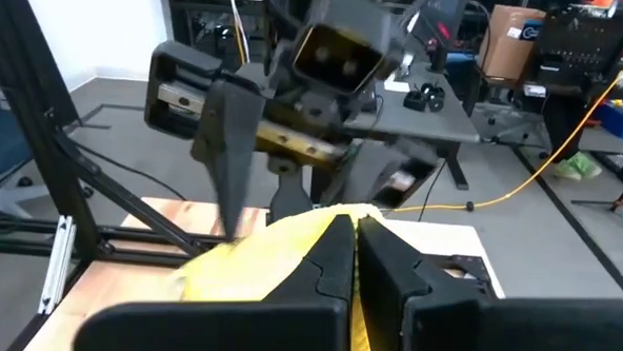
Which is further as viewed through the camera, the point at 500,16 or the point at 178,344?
the point at 500,16

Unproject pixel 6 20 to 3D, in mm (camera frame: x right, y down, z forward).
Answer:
(-356, -181, 409)

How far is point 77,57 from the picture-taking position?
333.6 cm

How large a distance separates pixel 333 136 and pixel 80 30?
13.110 feet

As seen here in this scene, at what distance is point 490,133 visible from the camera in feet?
10.238

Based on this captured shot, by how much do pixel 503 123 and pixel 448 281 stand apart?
12.305 feet

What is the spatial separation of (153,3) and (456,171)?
10.209ft

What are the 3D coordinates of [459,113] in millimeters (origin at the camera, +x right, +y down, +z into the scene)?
(442, -185, 999)

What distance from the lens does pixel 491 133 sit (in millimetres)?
3122

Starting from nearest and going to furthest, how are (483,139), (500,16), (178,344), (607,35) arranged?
(178,344) < (607,35) < (500,16) < (483,139)

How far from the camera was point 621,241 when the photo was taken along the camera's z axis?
206.4cm

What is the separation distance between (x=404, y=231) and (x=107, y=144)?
260.3cm

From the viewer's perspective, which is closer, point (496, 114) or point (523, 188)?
point (523, 188)

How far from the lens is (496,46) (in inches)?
83.32

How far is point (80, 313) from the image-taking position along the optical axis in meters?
0.561

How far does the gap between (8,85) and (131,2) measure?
11.222 ft

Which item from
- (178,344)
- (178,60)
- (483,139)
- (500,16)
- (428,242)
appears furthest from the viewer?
(483,139)

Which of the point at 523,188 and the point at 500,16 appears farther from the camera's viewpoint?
the point at 523,188

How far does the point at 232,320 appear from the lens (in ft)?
0.115

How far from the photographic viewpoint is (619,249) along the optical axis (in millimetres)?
2010

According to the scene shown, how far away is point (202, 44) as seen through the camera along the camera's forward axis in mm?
3522

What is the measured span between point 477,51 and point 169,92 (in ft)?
8.760

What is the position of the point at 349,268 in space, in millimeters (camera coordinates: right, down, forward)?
(8, 19, 71)
